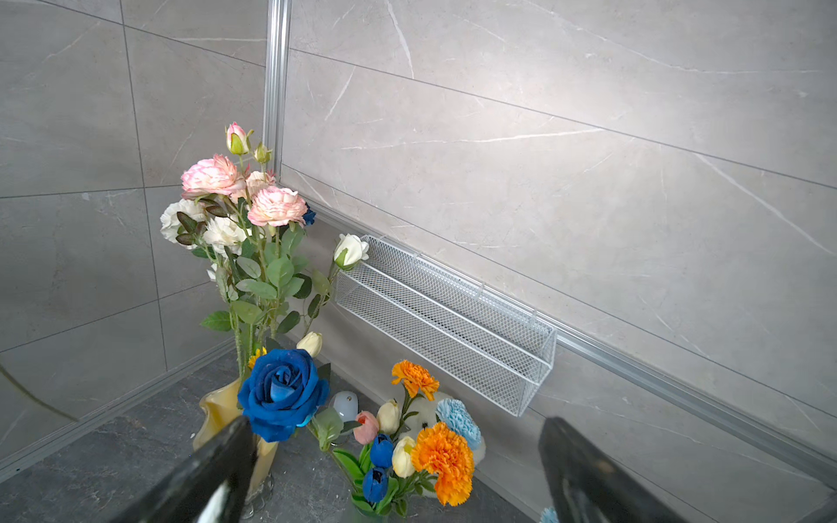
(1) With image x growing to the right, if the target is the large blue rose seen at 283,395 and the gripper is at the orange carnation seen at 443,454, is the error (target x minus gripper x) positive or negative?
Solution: negative
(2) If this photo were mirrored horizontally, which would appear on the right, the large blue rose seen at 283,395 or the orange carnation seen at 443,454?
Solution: the large blue rose
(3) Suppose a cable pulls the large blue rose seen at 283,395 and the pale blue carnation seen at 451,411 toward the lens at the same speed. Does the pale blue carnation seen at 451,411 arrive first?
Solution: no
